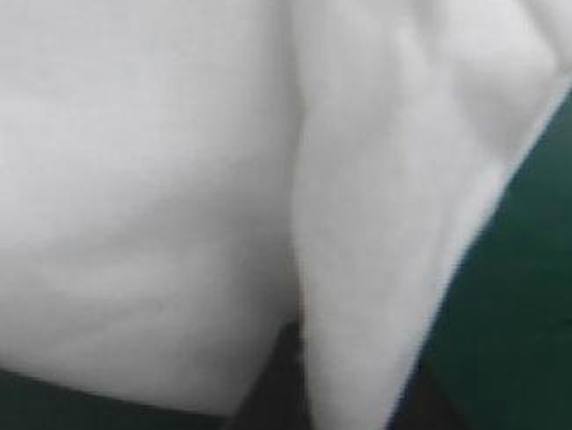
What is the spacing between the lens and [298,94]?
0.341 ft

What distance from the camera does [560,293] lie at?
11.1 cm

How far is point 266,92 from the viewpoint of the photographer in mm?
105

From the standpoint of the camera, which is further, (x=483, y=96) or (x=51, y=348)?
(x=51, y=348)

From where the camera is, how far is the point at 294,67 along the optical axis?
0.338 feet

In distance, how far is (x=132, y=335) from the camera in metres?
0.117

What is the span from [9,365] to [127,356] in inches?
0.65

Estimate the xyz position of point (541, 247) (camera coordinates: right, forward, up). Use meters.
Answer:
(0.032, 0.109, -0.004)

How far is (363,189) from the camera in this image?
0.102m

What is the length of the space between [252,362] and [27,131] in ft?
0.137

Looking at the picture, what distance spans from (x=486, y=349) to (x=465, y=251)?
0.015 metres

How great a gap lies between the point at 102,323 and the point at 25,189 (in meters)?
0.020

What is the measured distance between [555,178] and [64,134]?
0.061m

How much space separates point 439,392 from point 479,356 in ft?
0.060

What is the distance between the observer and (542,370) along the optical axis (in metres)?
0.115

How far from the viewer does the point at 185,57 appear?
0.104 m

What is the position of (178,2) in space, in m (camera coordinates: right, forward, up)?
(-0.013, 0.102, 0.025)

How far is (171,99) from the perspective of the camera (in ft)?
0.348

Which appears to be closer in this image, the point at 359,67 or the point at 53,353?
the point at 359,67

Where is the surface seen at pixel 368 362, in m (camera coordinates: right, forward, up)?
(0.010, 0.104, -0.017)

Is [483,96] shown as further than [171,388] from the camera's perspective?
No
